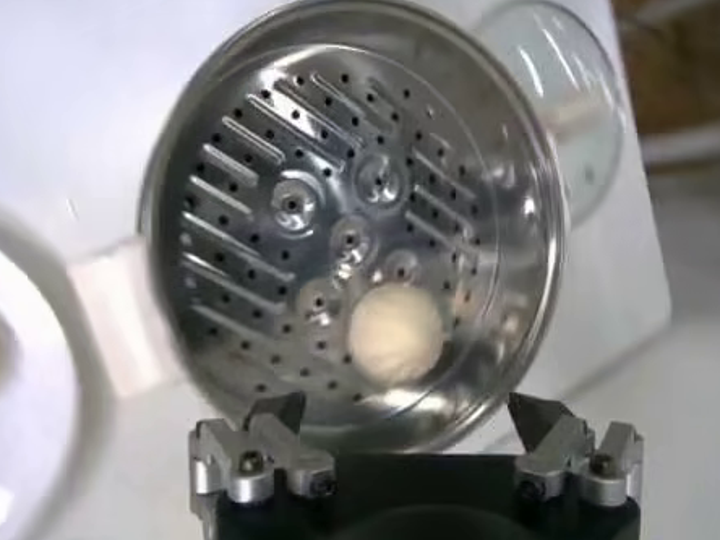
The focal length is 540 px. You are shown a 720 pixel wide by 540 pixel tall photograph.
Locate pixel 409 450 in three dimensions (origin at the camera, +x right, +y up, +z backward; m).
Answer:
(0.034, -0.123, -0.364)

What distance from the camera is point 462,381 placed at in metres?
0.403

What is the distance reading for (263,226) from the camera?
0.381 meters

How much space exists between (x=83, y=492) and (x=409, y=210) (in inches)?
14.54

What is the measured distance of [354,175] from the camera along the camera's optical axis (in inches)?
16.10

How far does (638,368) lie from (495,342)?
1.465ft

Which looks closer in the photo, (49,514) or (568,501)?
(568,501)

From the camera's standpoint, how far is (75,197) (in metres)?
0.466

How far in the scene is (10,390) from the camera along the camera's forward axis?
0.435m

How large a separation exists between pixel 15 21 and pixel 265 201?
10.64 inches

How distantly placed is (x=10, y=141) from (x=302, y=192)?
251 millimetres

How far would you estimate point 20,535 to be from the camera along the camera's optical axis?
433 mm

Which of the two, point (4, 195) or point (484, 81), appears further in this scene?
point (4, 195)

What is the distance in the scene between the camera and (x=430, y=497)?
146 mm

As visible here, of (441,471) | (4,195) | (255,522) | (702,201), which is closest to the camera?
(255,522)

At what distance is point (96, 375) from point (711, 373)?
2.340ft

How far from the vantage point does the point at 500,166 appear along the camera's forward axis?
1.438 feet

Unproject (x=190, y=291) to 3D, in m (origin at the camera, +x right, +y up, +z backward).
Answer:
(-0.112, -0.014, -0.360)

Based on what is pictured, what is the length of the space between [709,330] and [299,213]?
2.328 feet

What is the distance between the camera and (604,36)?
737 mm

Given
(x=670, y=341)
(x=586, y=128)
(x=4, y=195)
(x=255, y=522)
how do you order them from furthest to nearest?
(x=670, y=341), (x=586, y=128), (x=4, y=195), (x=255, y=522)

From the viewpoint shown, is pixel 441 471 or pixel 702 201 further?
pixel 702 201

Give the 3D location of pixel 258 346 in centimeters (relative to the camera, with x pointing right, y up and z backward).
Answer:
(-7.2, -5.4, -38.4)
